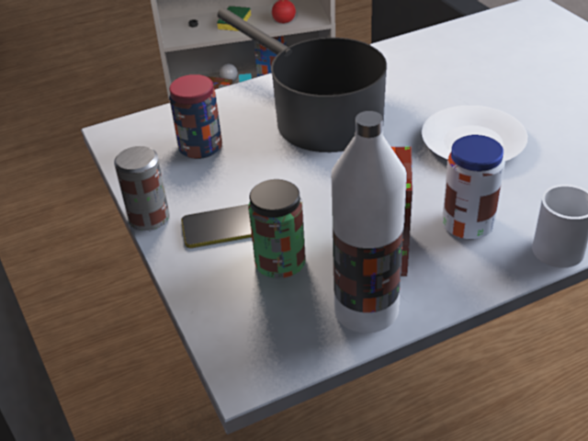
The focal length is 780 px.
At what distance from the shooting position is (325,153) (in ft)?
4.407

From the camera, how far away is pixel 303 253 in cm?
111.5

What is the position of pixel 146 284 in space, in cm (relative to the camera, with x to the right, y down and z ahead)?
(-46.1, 19.9, 242.9)

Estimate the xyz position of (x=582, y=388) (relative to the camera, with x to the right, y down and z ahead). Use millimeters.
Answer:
(757, 441, 2059)

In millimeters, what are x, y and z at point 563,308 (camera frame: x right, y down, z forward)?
(782, 255, 2270)

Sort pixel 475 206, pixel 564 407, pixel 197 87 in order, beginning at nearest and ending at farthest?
pixel 475 206, pixel 197 87, pixel 564 407

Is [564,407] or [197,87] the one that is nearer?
[197,87]

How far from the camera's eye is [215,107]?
130.7cm

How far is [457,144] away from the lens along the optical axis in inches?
43.47

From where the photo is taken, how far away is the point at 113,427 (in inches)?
80.17

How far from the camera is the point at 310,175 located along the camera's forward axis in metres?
1.299

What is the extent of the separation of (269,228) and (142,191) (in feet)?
0.741

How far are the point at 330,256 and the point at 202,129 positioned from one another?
1.088 feet

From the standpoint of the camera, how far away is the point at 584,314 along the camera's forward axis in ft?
7.376

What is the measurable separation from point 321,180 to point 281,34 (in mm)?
1108

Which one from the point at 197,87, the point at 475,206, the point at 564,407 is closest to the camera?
the point at 475,206

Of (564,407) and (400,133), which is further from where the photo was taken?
(564,407)

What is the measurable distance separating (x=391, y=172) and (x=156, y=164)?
0.413 meters

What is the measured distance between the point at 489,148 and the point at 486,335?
1.223 metres

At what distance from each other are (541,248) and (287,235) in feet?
1.194

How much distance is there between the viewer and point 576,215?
3.687 feet

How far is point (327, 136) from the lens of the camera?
1.322m
